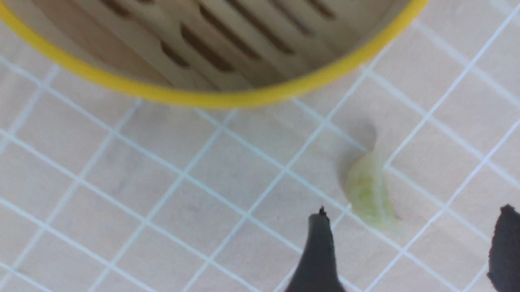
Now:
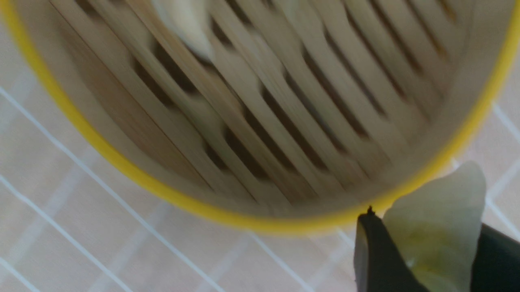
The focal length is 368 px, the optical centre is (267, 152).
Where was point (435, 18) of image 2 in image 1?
out of view
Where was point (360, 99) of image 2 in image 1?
out of view
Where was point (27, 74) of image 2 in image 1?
out of view
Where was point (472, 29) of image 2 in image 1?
out of view
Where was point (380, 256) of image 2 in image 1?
on the gripper
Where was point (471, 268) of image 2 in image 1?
on the gripper
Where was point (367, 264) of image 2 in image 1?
on the gripper
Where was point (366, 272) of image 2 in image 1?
on the gripper
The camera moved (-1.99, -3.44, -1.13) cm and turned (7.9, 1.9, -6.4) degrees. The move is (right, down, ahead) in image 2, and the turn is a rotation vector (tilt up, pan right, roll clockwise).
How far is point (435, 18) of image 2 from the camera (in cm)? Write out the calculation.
Match in image 1: out of view, so can't triangulate
Depth by eye ≈ 20.7 cm
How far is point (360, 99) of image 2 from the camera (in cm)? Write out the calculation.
Match in image 1: out of view, so can't triangulate
Depth by eye ≈ 21.7 cm
